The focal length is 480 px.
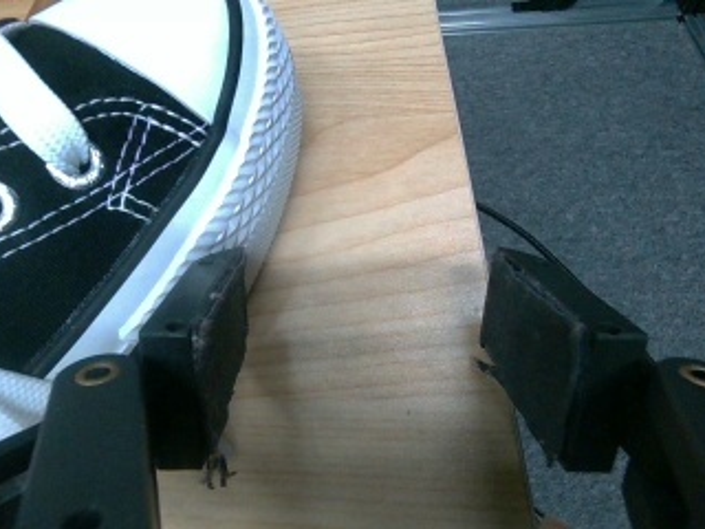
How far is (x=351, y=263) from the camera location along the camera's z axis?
0.428ft

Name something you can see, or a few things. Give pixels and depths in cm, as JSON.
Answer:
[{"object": "black-and-white sneaker", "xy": [18, 210], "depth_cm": 9.1}]

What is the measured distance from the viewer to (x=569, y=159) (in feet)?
2.86

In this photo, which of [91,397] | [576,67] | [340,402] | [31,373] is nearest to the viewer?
[91,397]

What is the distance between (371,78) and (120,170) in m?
0.10

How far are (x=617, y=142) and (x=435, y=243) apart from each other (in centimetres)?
90.3

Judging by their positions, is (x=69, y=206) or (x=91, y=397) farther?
(x=69, y=206)

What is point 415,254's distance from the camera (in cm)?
13.1

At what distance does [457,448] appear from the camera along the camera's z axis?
107mm

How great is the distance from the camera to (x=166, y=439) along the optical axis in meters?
0.07

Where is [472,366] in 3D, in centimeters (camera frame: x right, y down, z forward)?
(2.8, 2.4, 11.6)

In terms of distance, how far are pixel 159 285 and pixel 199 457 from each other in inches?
1.70

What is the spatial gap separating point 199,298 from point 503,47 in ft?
3.70

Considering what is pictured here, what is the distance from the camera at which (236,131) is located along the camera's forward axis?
0.373 ft

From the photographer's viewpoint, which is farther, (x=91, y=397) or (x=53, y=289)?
(x=53, y=289)

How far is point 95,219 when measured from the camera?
97mm

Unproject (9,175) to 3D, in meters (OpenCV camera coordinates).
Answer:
(-0.069, -0.018, 0.091)

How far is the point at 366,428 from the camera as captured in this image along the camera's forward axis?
0.11 meters
